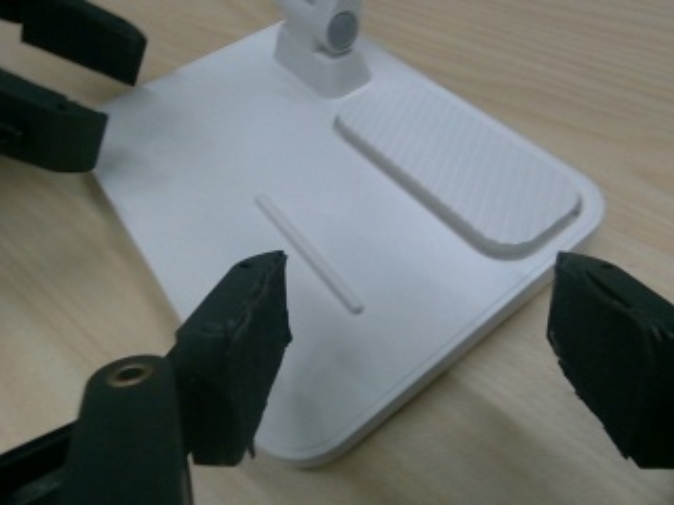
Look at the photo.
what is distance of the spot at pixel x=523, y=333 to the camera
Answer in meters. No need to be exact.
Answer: 0.13 m
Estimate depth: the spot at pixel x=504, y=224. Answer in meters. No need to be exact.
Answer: 0.14 m
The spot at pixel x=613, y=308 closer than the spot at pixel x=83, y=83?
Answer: yep
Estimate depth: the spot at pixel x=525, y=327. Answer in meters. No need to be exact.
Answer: 0.13 m
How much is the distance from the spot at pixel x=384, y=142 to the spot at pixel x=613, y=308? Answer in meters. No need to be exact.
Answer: 0.11 m
